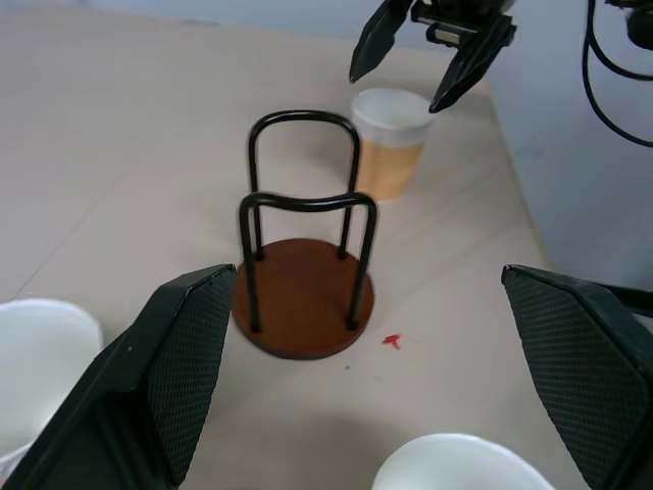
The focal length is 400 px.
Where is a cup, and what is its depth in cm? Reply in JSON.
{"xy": [393, 119], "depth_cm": 32.9}
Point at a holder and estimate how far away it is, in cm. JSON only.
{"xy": [302, 303], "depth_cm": 28.3}
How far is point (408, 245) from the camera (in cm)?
33.9
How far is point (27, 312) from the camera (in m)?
0.18
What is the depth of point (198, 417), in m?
0.08
